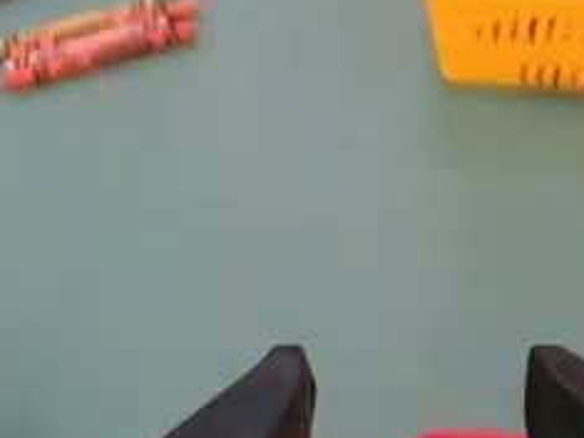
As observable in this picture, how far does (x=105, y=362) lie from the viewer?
288 mm

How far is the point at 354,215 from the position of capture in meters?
0.321

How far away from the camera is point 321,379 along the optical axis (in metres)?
0.277

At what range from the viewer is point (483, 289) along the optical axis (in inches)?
11.58

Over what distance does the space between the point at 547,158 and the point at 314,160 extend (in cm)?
9.8

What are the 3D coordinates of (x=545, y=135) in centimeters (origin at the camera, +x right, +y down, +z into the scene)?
(10.9, -3.6, 34.0)

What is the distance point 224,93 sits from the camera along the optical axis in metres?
0.370

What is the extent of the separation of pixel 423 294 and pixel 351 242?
0.036 meters

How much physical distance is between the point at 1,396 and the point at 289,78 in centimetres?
18.4

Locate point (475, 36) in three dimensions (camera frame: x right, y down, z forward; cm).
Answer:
(7.6, -7.5, 33.0)

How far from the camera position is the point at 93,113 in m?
0.367

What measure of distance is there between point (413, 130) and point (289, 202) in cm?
6.5

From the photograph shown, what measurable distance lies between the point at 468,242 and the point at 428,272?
21mm

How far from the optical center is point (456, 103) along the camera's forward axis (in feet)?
1.167

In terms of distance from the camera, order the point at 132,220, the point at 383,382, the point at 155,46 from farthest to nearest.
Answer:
the point at 155,46 → the point at 132,220 → the point at 383,382

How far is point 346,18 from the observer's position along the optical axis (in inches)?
15.59

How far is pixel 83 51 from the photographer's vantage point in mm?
380

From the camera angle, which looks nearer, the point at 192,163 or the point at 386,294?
the point at 386,294

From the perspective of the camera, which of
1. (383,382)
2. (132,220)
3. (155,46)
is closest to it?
(383,382)

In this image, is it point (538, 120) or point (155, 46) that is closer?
point (538, 120)

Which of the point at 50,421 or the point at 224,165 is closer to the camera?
the point at 50,421

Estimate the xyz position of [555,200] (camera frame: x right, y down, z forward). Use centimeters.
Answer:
(10.6, -0.7, 31.7)

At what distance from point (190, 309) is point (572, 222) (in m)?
0.152
